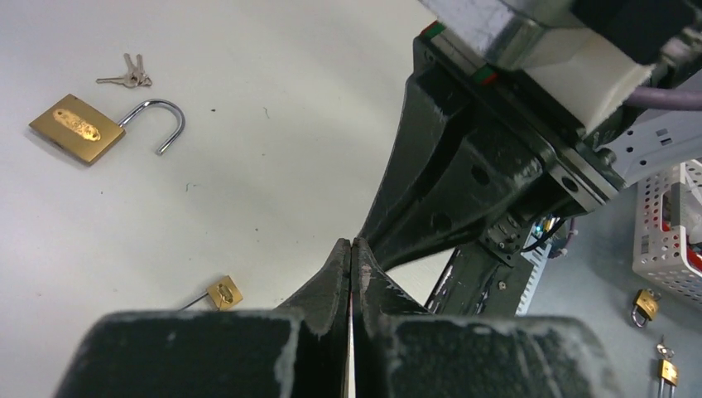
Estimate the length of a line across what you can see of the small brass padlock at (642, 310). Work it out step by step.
Physical size ≈ 6.0 cm
Edges: (637, 325), (651, 291)
Size in pixels = √((651 − 637)² + (325 − 291)²) = 37 px
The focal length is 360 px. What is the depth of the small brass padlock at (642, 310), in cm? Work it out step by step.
Distance from the camera = focal length × physical size ÷ size in pixels = 360 × 6.0 ÷ 37 = 58.4 cm
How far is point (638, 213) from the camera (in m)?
0.618
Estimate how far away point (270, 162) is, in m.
0.439
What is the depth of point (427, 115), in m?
0.117
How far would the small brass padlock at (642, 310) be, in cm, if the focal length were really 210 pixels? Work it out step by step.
Distance from the camera = focal length × physical size ÷ size in pixels = 210 × 6.0 ÷ 37 = 34.1 cm
